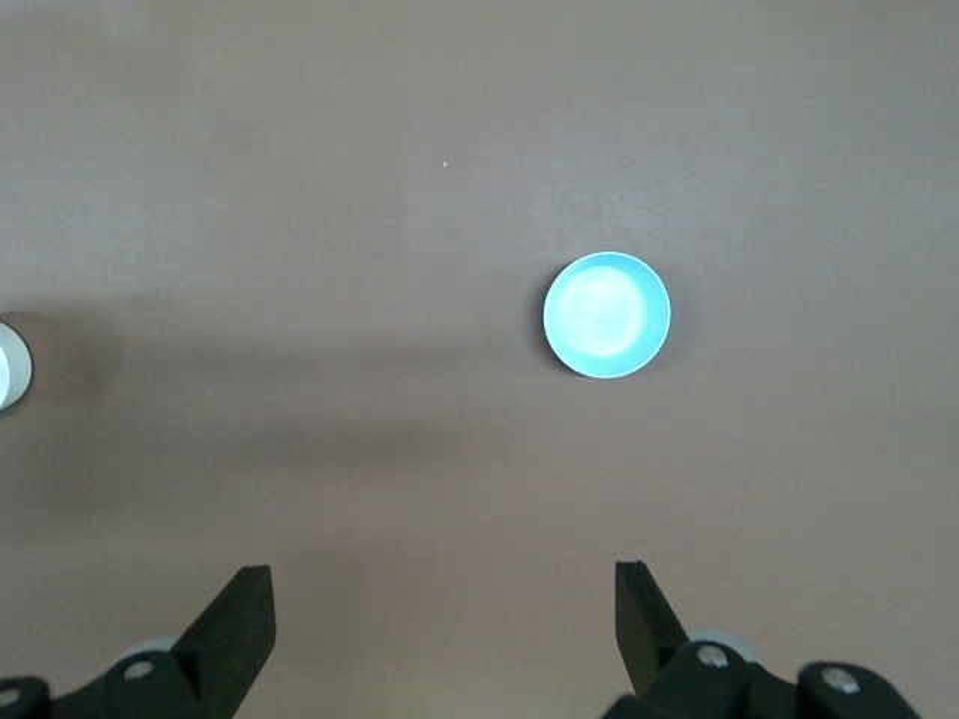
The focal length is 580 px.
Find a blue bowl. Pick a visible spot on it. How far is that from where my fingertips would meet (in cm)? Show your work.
Where the fingertips would meet: at (445, 572), depth ≈ 16.4 cm
Blue bowl: at (607, 313), depth ≈ 58.5 cm
Forward = object depth - fingertip depth = 58.5 - 16.4 = 42.1 cm
Right of the fingertips ≈ 13.6 cm
Down from the fingertips ≈ -10.8 cm
Distance = sqrt(forward^2 + right^2 + down^2) = sqrt(42.1^2 + 13.6^2 + (-10.8)^2) = 45.5 cm
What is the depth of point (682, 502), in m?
0.621
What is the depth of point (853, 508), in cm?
61.6
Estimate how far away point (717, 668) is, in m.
0.100
